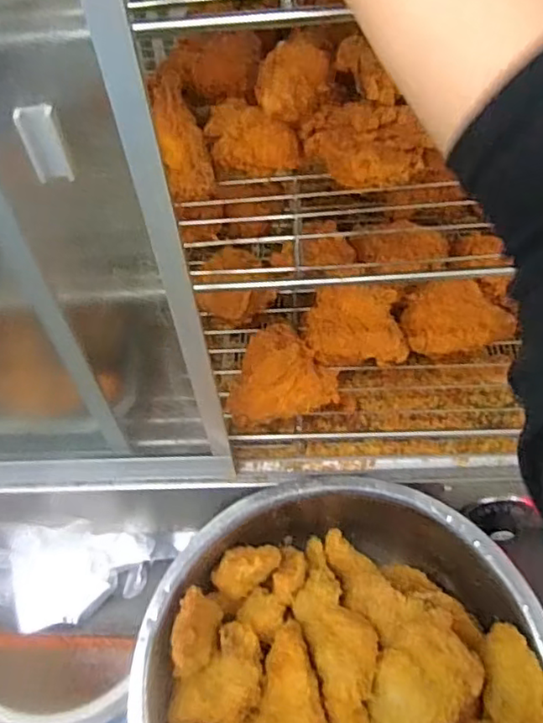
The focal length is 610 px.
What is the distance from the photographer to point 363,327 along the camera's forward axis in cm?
56.6

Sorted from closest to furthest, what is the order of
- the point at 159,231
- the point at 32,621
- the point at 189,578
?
the point at 159,231
the point at 189,578
the point at 32,621

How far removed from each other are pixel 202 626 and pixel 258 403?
7.78 inches

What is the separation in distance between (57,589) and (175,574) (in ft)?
0.643

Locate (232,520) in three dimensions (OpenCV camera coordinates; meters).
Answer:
(-0.036, 0.145, 0.553)

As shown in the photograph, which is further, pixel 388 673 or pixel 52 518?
pixel 52 518

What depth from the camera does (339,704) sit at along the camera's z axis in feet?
1.588

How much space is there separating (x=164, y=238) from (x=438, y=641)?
392 mm

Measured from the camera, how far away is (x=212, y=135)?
0.495 meters

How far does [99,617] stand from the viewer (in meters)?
0.657

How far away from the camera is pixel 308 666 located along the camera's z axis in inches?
19.66

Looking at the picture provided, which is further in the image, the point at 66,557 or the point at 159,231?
the point at 66,557

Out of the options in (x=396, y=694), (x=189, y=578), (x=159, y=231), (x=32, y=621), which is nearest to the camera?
(x=159, y=231)

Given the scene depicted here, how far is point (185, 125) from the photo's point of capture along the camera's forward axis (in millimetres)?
493

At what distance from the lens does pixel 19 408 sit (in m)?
0.557

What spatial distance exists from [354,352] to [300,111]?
0.710ft

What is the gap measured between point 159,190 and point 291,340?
264mm

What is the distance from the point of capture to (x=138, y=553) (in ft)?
2.242

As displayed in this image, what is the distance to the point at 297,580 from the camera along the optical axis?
22.30 inches

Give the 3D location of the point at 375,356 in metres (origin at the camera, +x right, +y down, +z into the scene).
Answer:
(0.097, -0.005, 0.575)

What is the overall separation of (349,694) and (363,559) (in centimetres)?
13.7

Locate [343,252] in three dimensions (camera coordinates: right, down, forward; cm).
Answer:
(7.4, -11.2, 63.2)

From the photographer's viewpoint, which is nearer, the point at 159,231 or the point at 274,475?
the point at 159,231
